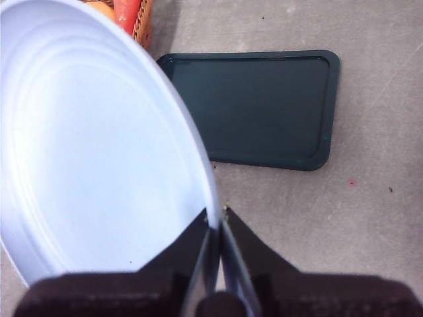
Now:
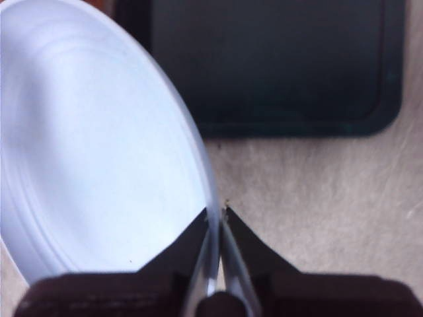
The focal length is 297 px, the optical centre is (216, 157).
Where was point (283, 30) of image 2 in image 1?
[267, 104]
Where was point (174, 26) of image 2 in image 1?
[196, 88]
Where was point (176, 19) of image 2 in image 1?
[198, 85]
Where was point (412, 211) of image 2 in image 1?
[331, 215]
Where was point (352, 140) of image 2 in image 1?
[300, 171]
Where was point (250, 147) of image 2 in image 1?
[237, 169]
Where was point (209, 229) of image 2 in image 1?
on the gripper
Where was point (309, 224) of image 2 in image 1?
[269, 220]
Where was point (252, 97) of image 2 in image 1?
[242, 138]
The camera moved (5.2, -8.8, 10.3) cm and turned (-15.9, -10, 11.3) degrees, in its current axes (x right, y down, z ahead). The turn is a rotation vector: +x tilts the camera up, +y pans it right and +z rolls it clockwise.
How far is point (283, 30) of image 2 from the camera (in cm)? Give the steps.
Same point in image 1: (267, 104)
Lens distortion: small
With the camera's turn undone = (267, 104) rotated by (15.9, 10, -11.3) degrees = (309, -9)
Disparity in y = -9 − 30 = -39 px
Pixels from centre = -9 − 157 = -166 px
Depth = (focal length × move down − pixels from centre × move ahead) ÷ disparity = (297 × (-8.8) − (-166) × 10.3) ÷ (-39) = (-2613.6 − (-1709.8)) ÷ (-39) = -903.8 ÷ (-39) = 23.2 cm
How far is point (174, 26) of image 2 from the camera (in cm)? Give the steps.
Same point in image 1: (196, 88)
Lens distortion: small
With the camera's turn undone = (196, 88) rotated by (15.9, 10, -11.3) degrees = (225, -6)
Disparity in x = 225 − 174 = 51 px
Pixels from centre = 225 − 216 = 9 px
Depth = (focal length × move right − pixels from centre × move ahead) ÷ disparity = (297 × 5.2 − 9 × 10.3) ÷ 51 = (1544.4 − 92.7) ÷ 51 = 1451.7 ÷ 51 = 28.5 cm
